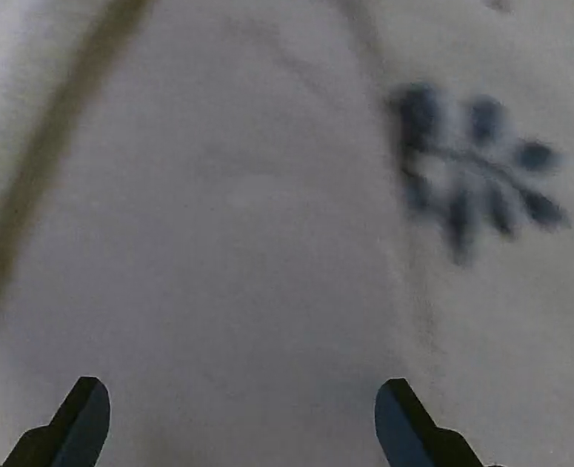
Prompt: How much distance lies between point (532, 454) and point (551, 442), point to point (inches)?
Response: around 0.3 inches

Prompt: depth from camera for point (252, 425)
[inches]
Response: around 4.5 inches

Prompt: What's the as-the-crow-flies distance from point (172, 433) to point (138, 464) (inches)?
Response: around 0.6 inches

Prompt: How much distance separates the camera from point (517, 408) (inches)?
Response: around 4.5 inches

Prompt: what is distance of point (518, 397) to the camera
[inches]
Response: around 4.5 inches

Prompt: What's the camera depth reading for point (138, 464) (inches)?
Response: around 4.4 inches

